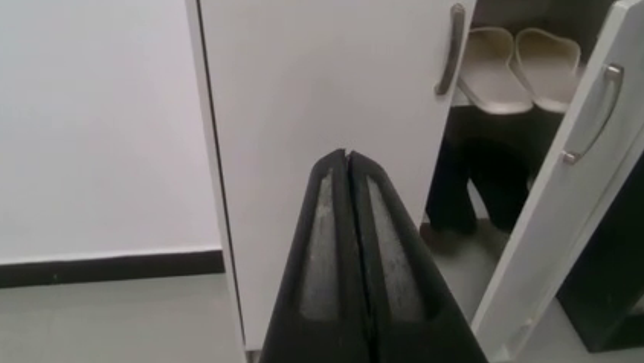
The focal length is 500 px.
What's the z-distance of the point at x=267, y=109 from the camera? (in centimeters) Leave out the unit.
54.5

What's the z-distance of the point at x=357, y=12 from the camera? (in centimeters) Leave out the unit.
49.0

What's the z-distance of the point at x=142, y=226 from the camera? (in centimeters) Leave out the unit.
107.0

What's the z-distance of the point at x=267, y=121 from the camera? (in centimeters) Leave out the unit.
55.6

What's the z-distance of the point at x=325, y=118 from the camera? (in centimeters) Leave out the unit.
56.7

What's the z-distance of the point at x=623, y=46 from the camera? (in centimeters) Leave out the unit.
42.6

